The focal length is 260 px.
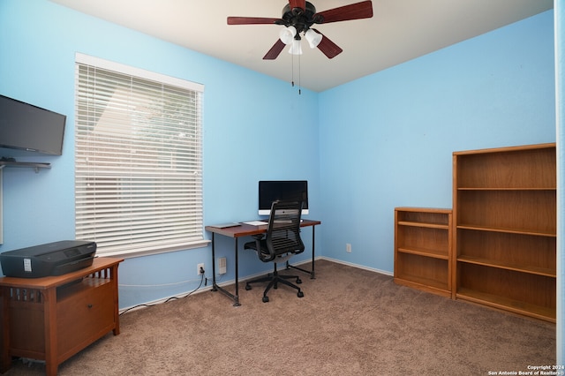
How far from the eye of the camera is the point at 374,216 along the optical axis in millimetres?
3713

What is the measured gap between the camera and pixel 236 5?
90.4 inches

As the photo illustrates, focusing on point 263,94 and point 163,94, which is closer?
point 163,94

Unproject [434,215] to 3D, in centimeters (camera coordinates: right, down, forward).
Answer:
(181, 33, 314)

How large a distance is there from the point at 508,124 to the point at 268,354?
3.06 metres

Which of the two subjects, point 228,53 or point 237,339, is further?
point 228,53

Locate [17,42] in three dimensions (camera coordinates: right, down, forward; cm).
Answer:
(-205, -112, 204)

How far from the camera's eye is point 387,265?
356 centimetres

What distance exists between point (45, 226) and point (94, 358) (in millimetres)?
1117

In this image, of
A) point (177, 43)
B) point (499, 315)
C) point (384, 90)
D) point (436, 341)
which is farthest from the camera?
point (384, 90)

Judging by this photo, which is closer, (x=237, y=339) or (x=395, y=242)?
(x=237, y=339)

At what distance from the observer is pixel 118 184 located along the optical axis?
2.54 metres

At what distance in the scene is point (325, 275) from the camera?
141 inches

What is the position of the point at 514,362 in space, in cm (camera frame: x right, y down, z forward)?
(156, 117, 177)

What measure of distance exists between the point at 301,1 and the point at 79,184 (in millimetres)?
2346

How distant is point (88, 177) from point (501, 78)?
4097 mm

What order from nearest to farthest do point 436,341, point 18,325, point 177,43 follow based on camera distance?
point 18,325 < point 436,341 < point 177,43

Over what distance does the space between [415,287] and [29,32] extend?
14.4 feet

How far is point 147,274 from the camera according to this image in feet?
8.75

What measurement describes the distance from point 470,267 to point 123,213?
367cm

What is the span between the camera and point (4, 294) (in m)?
1.71

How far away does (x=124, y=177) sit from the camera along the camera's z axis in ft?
8.42

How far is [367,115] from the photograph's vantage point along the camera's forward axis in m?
3.79
